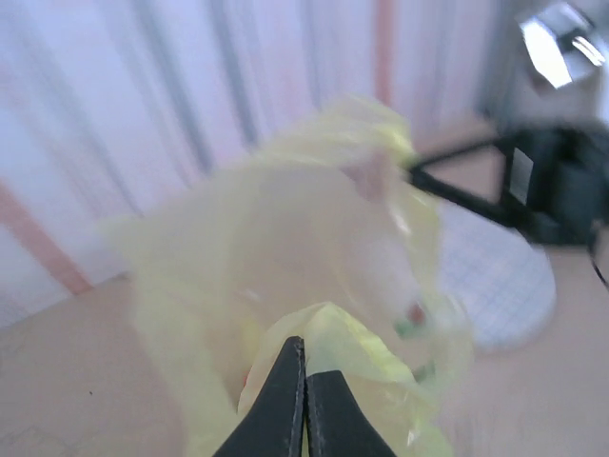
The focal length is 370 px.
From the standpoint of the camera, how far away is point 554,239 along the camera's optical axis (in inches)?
8.02

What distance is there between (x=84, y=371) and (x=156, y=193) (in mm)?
275

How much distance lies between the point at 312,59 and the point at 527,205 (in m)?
0.454

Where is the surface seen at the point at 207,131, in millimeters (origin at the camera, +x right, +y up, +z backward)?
(-141, 143, -565)

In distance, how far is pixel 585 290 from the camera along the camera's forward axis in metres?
0.500

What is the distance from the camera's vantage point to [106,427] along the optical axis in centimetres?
45.7

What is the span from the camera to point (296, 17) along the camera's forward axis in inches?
20.77

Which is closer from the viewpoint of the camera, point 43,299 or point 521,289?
point 521,289

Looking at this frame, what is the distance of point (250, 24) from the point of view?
50.3 centimetres

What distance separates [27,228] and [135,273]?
163mm

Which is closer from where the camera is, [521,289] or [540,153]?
[540,153]

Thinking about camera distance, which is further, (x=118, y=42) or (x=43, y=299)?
(x=43, y=299)

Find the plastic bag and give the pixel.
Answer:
[286,248]

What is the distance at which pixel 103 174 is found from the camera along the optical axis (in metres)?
0.525

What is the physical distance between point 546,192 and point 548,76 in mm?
69

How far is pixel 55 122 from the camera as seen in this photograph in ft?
1.508

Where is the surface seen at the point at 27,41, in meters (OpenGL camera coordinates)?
(-0.301, 0.203, -0.403)

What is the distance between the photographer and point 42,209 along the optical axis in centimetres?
51.3
